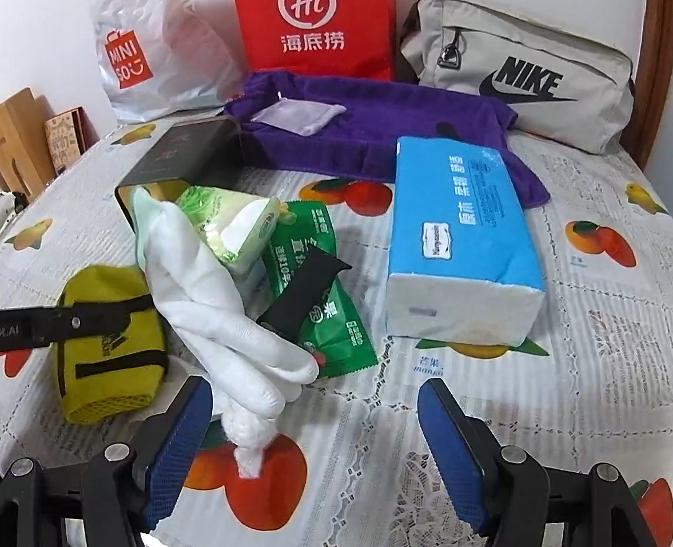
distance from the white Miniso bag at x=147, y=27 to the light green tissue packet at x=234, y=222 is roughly 420 mm
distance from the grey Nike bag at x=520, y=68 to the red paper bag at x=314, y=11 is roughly 294 mm
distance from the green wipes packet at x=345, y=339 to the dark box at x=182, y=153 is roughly 205 mm
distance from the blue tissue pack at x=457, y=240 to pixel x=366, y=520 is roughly 151 mm
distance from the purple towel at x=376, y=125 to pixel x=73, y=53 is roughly 802 mm
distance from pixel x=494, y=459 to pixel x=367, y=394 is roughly 118 mm
